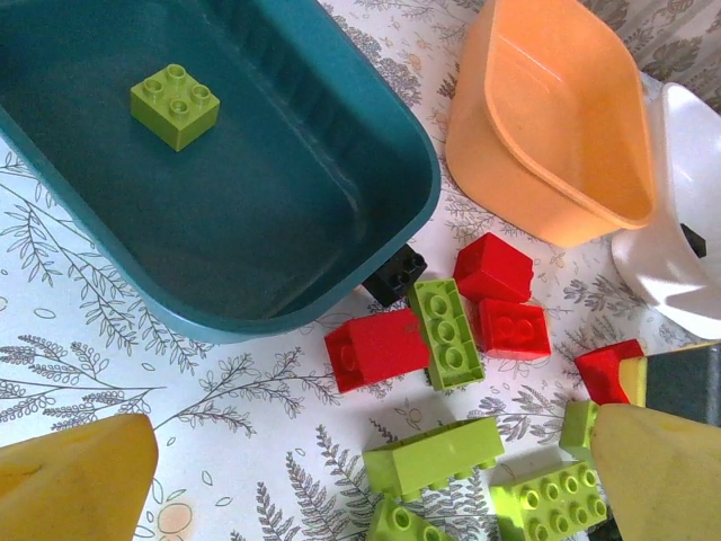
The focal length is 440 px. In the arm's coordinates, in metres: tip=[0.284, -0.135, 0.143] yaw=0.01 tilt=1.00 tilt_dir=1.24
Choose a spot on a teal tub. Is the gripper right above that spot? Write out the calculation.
Teal tub: pixel (339, 148)
Spot straight below the gripper: (241, 464)
Offset right in the picture: about 0.035 m
Offset up in the picture: about 0.179 m
Picture right, in the arm's axes = (cos(yaw), sin(yaw)) = (cos(0.01), sin(0.01)) = (1.000, 0.010)
Picture up, in the arm's axes = (-sin(yaw), cos(yaw)) = (-0.010, 1.000)
Move = offset right * picture right + offset up * picture up = 0.035 * (1.000, 0.010) + 0.179 * (-0.010, 1.000) = (0.033, 0.179) m
New position = tip + move = (0.284, -0.135) + (0.033, 0.179) = (0.317, 0.044) m
Length of the move = sqrt(0.033^2 + 0.179^2) = 0.182 m
Lined up (within 0.02 m)? 0.182 >= 0.02, so no
